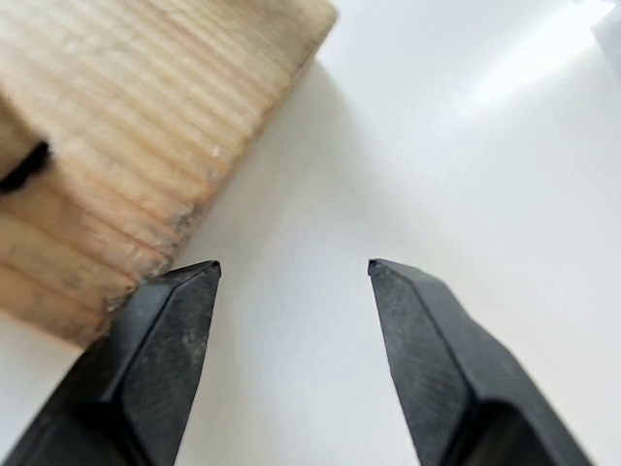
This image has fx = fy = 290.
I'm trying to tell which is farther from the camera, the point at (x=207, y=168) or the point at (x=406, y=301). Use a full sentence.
Of the two, the point at (x=207, y=168) and the point at (x=406, y=301), the farther is the point at (x=207, y=168).
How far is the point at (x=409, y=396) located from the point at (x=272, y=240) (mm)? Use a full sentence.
As the crow flies, the point at (x=409, y=396) to the point at (x=272, y=240) is 72 mm.
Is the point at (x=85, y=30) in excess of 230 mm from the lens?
No
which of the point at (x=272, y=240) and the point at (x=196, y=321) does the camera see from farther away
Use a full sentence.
Out of the point at (x=272, y=240) and the point at (x=196, y=321), the one further from the camera is the point at (x=272, y=240).
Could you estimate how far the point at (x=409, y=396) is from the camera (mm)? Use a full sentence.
Along the camera's viewing axis, the point at (x=409, y=396) is 70 mm out.
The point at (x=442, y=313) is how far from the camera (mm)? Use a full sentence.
The range from the camera to the point at (x=442, y=313) is 64 mm.
